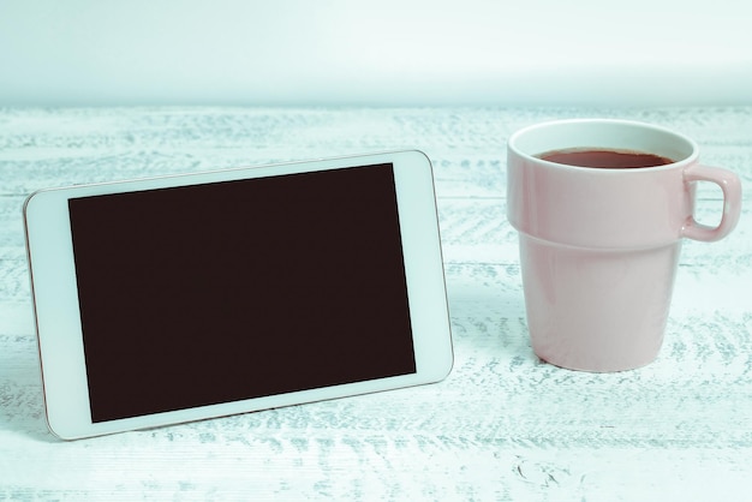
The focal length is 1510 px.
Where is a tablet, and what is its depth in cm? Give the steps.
Position in the image: (237, 292)
Edge pixels: (35, 321), (439, 260)
Span in the image = √((439 - 35)² + (321 - 260)²) = 409 px
Real span ≈ 18.0 cm
Depth = focal length · real span / span in the image = 1510 · 18.0 / 409 = 66.5 cm
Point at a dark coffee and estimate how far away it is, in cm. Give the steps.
Position in the image: (604, 159)
Edge pixels: (538, 156), (673, 161)
Span in the image = √((673 - 538)² + (161 - 156)²) = 135 px
Real span ≈ 6.3 cm
Depth = focal length · real span / span in the image = 1510 · 6.3 / 135 = 70.5 cm
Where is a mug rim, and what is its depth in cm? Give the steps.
Position in the image: (606, 123)
Edge pixels: (507, 142), (697, 149)
Span in the image = √((697 - 507)² + (149 - 142)²) = 190 px
Real span ≈ 8.8 cm
Depth = focal length · real span / span in the image = 1510 · 8.8 / 190 = 69.9 cm
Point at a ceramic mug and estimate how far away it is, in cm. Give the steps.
Position in the image: (606, 237)
Edge pixels: (584, 369), (625, 121)
Span in the image = √((625 - 584)² + (369 - 121)²) = 251 px
Real span ≈ 11.4 cm
Depth = focal length · real span / span in the image = 1510 · 11.4 / 251 = 68.6 cm
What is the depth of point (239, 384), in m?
0.67
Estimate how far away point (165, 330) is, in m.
0.66
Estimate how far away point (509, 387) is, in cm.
70.0
